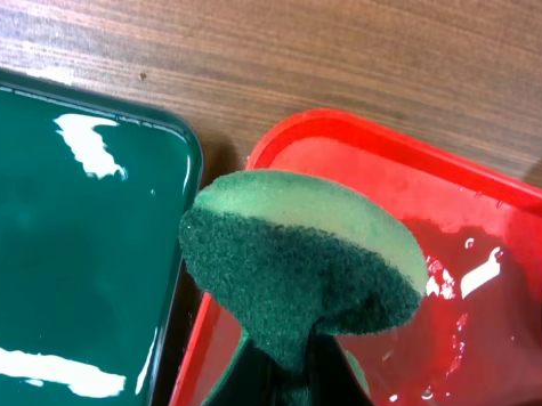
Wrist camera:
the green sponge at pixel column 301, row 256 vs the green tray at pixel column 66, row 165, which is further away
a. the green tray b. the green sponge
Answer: a
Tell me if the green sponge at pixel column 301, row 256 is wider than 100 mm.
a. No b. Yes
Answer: a
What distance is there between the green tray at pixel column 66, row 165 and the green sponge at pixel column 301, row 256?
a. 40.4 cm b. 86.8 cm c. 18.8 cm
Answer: c
